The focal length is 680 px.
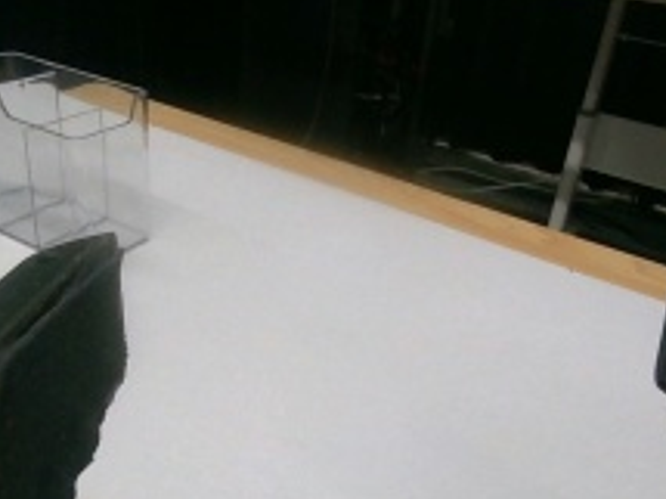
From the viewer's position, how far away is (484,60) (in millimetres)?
2060

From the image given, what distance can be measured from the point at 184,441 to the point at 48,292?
23.8cm

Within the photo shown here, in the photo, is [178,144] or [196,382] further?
[178,144]

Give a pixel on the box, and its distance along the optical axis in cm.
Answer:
(44, 150), 37.9 cm

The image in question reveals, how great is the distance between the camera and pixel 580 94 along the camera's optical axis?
78.80 inches

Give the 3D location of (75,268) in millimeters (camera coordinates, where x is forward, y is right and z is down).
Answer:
(85, -32, 2)

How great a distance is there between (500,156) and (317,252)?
184.9cm

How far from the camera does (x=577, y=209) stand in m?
2.04

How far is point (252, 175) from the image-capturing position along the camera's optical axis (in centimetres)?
55.9

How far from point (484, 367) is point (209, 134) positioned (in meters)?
0.39

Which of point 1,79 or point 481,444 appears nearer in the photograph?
point 481,444

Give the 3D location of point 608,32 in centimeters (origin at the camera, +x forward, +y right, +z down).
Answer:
(154.7, 63.5, -50.1)

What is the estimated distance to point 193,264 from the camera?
0.43 metres

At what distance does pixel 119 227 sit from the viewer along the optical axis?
0.42 meters

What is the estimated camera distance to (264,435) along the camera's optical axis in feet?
1.01

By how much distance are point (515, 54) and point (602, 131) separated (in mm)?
457

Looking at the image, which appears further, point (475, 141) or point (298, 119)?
point (475, 141)

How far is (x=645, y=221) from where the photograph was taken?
6.645ft
